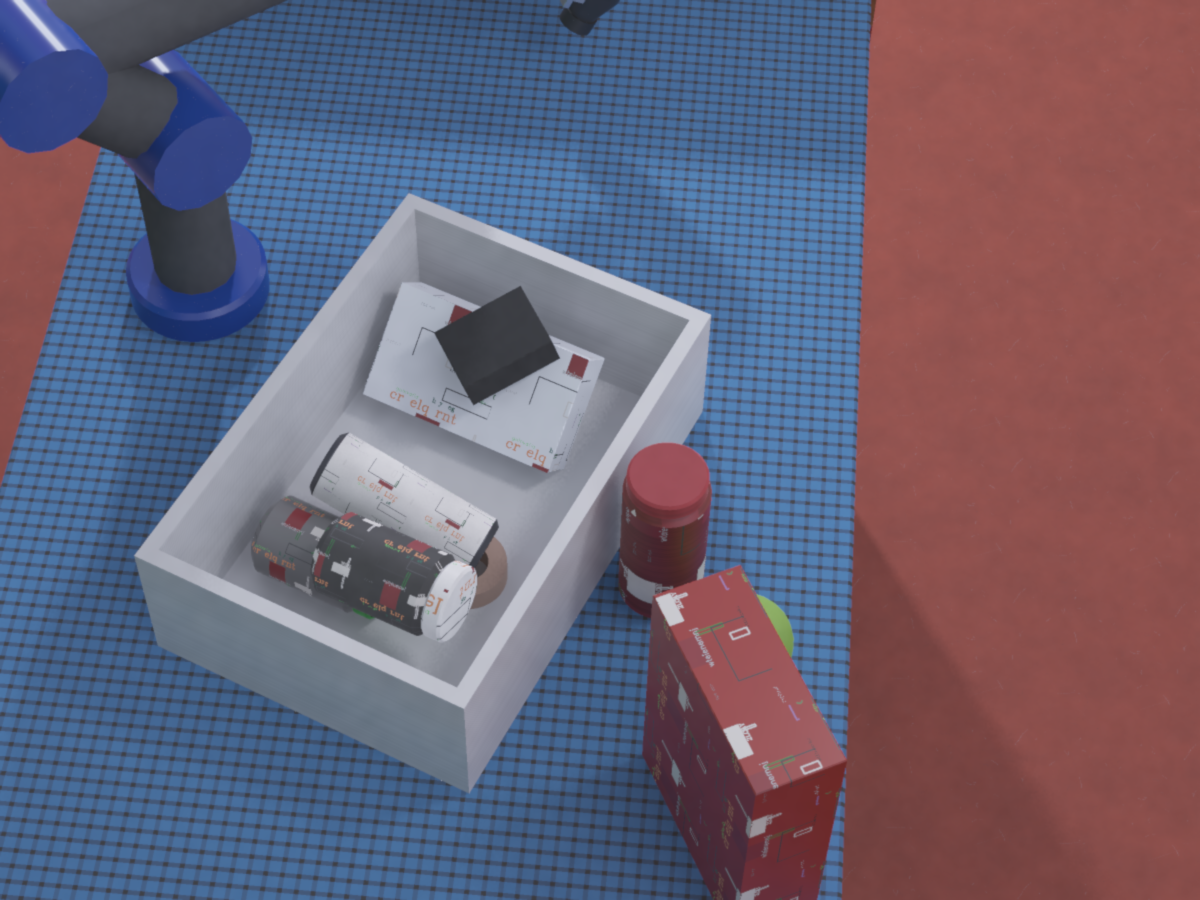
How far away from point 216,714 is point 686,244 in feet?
1.865

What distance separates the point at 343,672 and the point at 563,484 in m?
0.281

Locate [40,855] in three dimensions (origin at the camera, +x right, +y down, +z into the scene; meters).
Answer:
(-0.386, 0.279, 1.609)

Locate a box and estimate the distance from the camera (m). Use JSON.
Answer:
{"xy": [497, 345], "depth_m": 1.740}

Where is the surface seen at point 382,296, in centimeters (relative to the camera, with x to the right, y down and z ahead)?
(-16.9, -11.9, 181.3)

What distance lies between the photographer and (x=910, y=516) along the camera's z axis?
2748 mm

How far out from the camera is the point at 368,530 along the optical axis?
5.337 ft

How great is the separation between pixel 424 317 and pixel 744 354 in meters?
0.267

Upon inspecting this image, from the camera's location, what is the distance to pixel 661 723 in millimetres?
1578

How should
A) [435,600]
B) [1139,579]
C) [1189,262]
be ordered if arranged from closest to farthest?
[435,600]
[1139,579]
[1189,262]

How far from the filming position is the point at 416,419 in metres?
1.830

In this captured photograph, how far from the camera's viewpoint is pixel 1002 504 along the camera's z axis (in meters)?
2.760

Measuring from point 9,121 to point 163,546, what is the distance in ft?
1.008

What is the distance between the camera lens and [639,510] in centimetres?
162.9

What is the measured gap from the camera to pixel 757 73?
2064mm

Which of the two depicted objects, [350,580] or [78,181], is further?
[78,181]

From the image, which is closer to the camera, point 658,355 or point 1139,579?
point 658,355

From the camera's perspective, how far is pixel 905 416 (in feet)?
9.297
